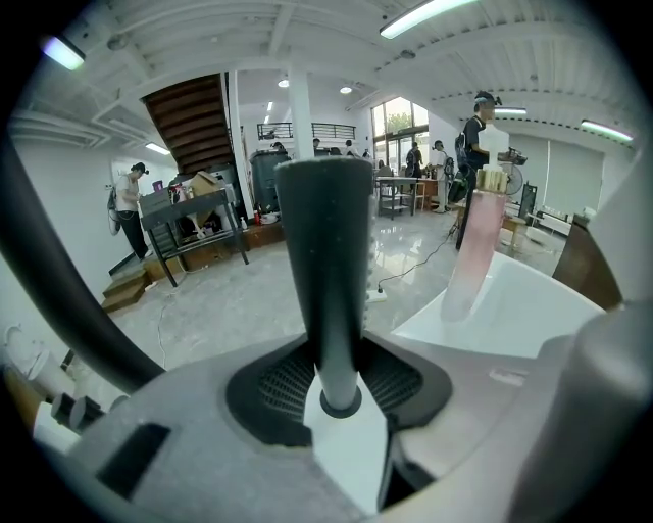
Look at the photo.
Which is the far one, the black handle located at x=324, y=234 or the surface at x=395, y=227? The surface at x=395, y=227
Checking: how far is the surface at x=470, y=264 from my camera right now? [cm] 16.0 cm
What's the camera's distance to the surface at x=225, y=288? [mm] 1253 mm
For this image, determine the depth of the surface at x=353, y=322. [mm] 69 mm
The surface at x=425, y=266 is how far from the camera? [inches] 52.8 in
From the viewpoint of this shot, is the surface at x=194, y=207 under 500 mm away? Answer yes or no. No
